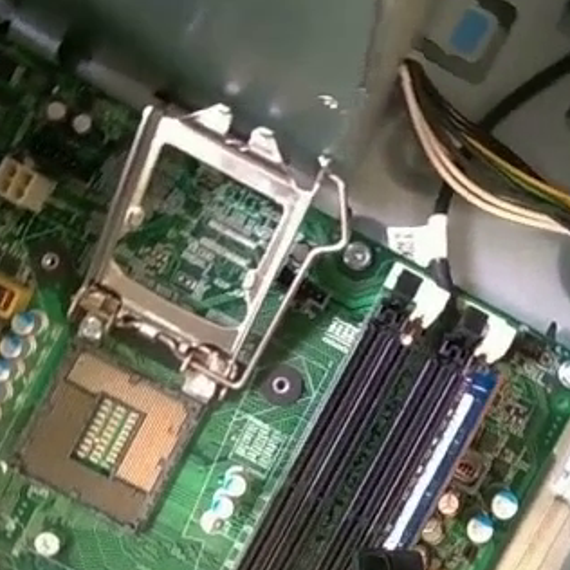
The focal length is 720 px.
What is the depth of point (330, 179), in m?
0.182
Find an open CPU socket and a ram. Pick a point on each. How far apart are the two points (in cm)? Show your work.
Open CPU socket: at (112, 433), depth ≈ 20.7 cm
Ram: at (442, 459), depth ≈ 20.2 cm
Gap in the image plane ≈ 9.5 cm
Depth gap = 20.7 − 20.2 = 0.5 cm
Total distance = √(gap in the image plane² + depth gap²) = √(9.5² + 0.5²) = 9.5 cm
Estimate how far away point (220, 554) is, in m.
0.211
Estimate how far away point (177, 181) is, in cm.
20.3
